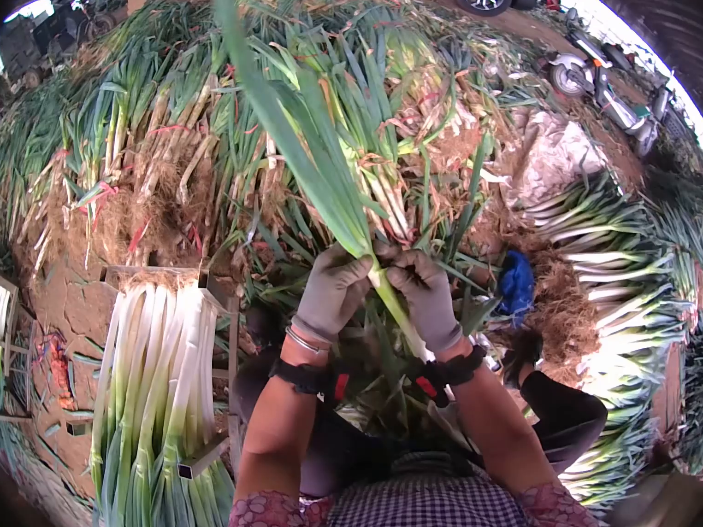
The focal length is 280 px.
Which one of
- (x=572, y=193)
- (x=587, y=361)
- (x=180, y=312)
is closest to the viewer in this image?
(x=180, y=312)

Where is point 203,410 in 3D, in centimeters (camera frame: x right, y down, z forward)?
(-31.1, 30.4, 47.1)

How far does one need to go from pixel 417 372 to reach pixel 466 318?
37.5 centimetres

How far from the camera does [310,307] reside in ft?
1.061

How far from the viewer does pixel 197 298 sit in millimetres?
496

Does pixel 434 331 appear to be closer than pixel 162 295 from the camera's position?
Yes

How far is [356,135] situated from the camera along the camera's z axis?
2.220ft

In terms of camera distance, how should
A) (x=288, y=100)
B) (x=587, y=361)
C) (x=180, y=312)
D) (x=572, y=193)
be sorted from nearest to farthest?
(x=288, y=100) → (x=180, y=312) → (x=587, y=361) → (x=572, y=193)

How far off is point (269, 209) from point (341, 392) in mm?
522

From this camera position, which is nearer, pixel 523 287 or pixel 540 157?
pixel 523 287

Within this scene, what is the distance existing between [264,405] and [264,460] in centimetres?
7.1

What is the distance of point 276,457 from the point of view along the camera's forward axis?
10.10 inches

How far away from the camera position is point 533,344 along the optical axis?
0.755 meters

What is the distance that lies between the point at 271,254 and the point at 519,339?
814 millimetres

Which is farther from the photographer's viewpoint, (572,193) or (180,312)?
(572,193)

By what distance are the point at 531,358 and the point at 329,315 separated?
75.1 centimetres

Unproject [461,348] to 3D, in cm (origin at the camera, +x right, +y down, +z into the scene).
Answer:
(13.5, 10.7, 32.0)

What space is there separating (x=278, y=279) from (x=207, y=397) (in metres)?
0.382

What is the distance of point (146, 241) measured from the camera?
68.3 centimetres

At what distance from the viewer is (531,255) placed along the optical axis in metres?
0.889

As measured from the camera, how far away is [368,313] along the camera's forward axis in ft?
2.054

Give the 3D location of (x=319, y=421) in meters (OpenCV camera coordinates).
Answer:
(-0.056, 0.258, 0.410)

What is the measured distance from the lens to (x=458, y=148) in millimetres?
741
